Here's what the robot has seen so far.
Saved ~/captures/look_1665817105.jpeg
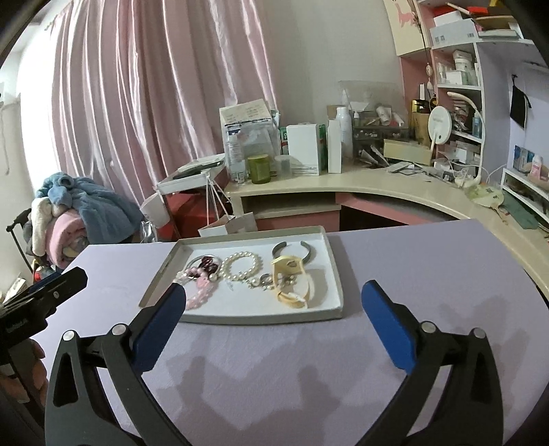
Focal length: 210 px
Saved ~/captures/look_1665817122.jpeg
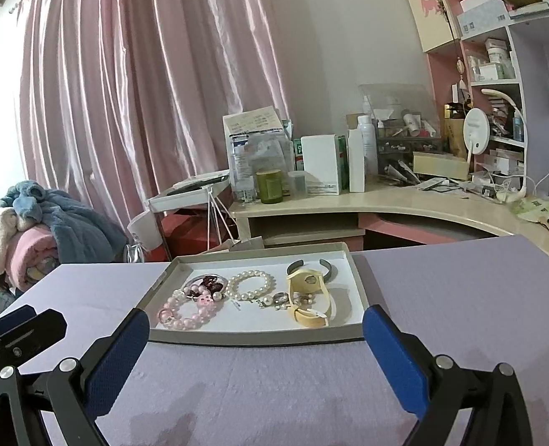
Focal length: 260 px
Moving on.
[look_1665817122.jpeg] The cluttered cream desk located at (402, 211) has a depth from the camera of 63.6 cm.
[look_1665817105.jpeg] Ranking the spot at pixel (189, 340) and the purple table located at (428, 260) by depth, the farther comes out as the purple table located at (428, 260).
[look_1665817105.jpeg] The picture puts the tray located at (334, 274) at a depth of 29.5 cm.
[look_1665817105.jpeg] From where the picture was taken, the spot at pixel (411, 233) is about 36.2 cm away.
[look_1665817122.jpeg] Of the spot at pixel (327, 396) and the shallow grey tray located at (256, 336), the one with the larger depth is the shallow grey tray located at (256, 336).
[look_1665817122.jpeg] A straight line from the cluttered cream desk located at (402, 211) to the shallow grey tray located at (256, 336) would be 55.3 cm long.
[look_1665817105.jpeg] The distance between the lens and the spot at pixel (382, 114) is 81.3 cm.
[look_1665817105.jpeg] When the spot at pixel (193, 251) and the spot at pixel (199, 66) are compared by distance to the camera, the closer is the spot at pixel (193, 251).
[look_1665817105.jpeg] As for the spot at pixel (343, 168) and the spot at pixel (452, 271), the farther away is the spot at pixel (343, 168).
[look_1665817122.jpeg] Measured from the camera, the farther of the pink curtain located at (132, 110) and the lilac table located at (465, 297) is the pink curtain.
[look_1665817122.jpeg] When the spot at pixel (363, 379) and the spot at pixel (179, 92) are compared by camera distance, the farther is the spot at pixel (179, 92).
